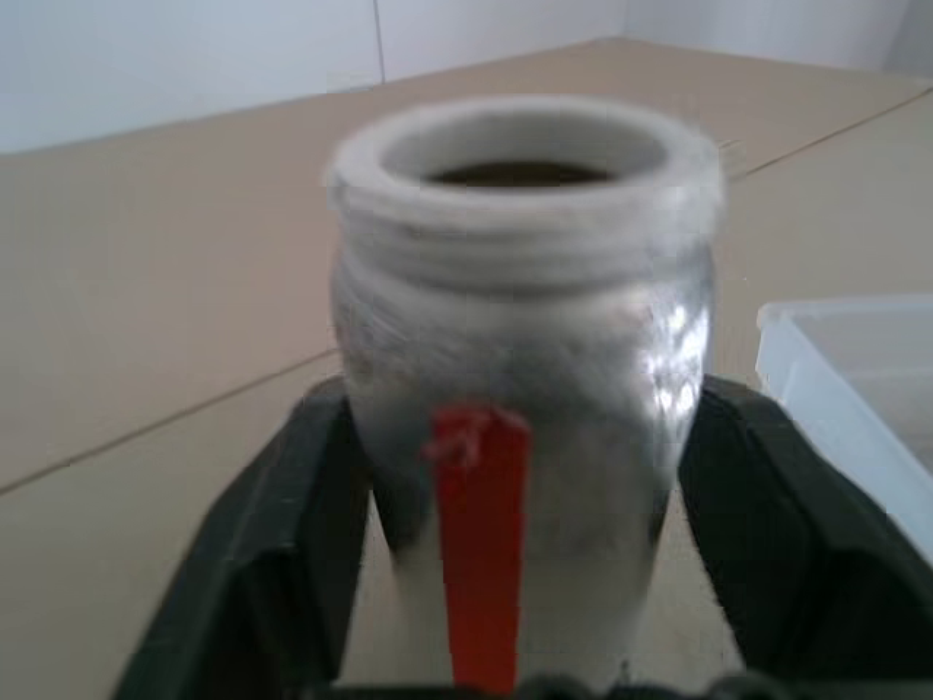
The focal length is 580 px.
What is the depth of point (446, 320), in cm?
5.8
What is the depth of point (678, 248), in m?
0.063
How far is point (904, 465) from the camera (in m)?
0.100
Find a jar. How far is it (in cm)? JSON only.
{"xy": [580, 331], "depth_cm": 5.6}
